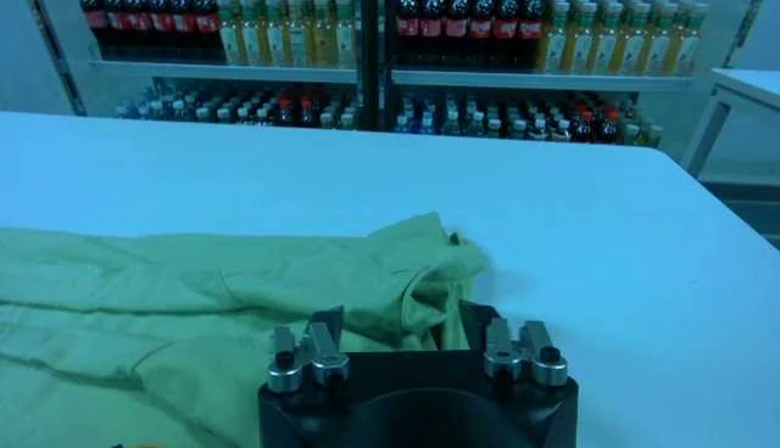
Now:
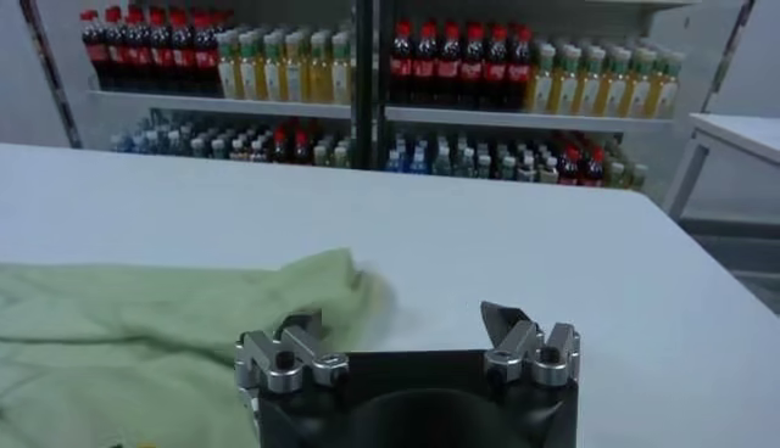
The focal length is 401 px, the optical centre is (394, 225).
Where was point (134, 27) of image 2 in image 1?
out of view
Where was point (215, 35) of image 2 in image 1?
out of view
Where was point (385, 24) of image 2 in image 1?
out of view
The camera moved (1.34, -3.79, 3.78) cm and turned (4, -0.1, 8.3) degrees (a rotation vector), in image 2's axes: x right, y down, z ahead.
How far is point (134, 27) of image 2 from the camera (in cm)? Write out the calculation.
Match in image 1: out of view, so can't triangulate
Depth by eye ~ 123.7 cm
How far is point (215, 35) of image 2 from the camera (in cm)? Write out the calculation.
Match in image 1: out of view, so can't triangulate
Depth by eye ~ 123.7 cm
